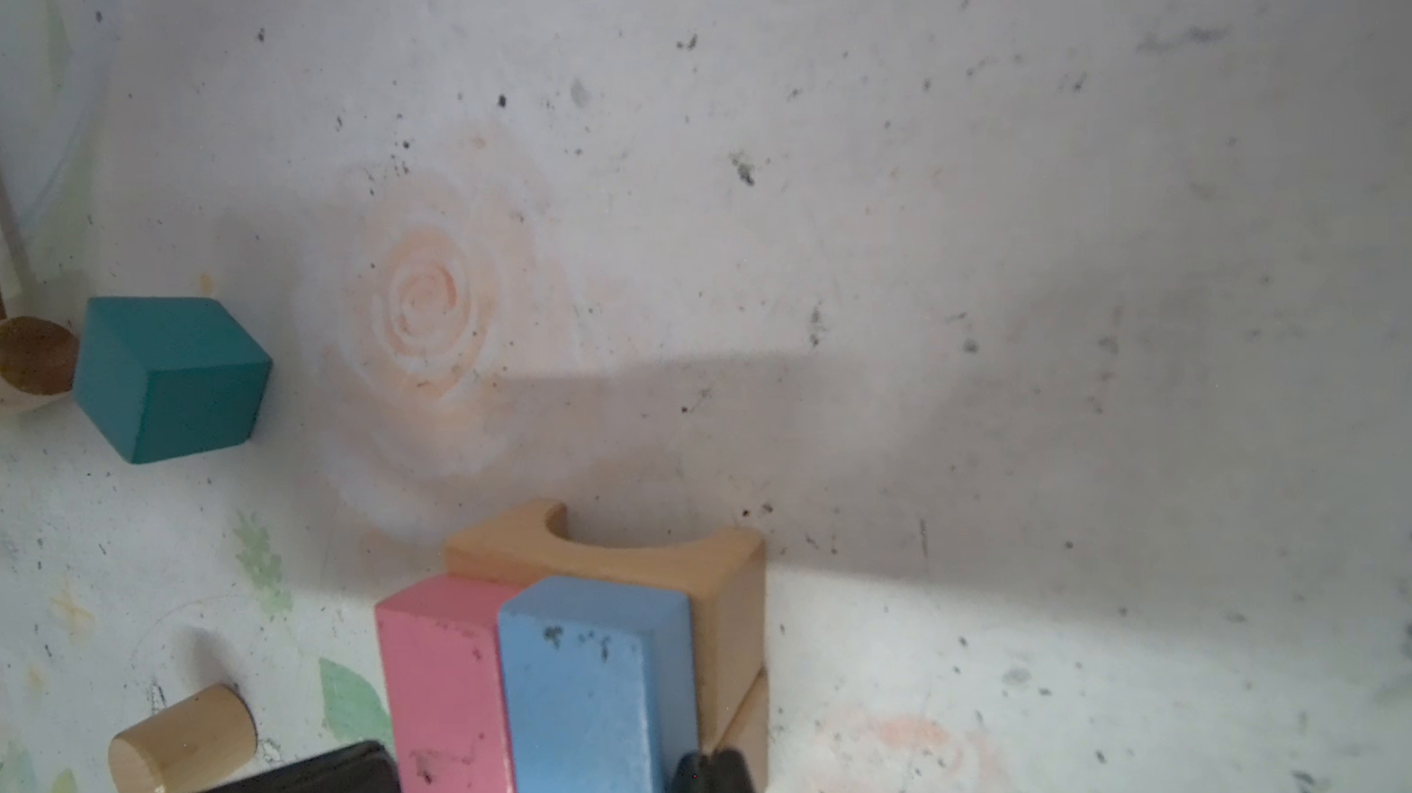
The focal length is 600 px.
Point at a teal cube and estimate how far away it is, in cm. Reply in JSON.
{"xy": [172, 373], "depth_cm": 15.4}
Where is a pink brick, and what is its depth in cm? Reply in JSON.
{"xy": [442, 617], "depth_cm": 10.4}
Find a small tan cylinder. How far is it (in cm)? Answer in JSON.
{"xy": [178, 752], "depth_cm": 19.7}
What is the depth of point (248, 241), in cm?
17.0
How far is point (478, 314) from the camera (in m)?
0.144
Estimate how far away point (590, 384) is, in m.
0.136
